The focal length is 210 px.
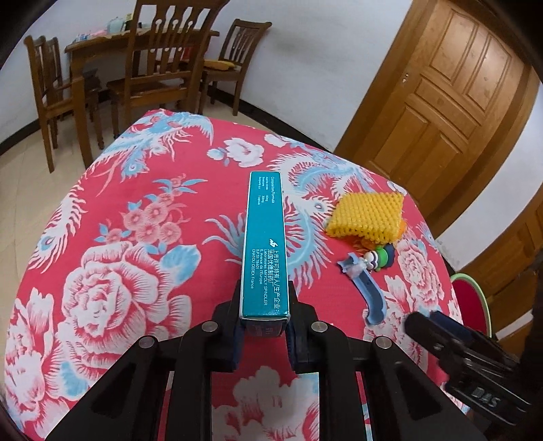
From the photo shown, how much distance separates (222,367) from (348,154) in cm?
158.5

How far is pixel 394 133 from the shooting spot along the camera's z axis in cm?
118.9

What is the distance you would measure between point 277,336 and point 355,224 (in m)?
0.142

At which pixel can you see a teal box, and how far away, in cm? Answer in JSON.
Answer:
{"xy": [264, 244], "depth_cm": 9.5}

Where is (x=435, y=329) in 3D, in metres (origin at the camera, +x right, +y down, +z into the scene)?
(0.118, 0.068, 0.099)

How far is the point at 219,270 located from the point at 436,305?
29.3 centimetres

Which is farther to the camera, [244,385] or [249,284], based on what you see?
[244,385]

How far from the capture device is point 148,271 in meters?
0.139

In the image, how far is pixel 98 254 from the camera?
12.9 cm

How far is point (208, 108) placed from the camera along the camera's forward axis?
161.2 cm

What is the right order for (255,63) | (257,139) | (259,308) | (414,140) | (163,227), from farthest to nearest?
(255,63), (414,140), (257,139), (163,227), (259,308)

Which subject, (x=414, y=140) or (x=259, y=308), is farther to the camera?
(x=414, y=140)

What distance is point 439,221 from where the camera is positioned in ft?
3.474

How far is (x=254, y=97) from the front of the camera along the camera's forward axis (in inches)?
60.86

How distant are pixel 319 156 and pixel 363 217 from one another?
18.4 centimetres

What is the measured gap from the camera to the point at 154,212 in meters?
0.171

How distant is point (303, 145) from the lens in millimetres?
351

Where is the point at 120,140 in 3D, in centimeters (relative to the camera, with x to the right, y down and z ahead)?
(-20.1, -12.7, 21.6)

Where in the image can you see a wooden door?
[437,98]
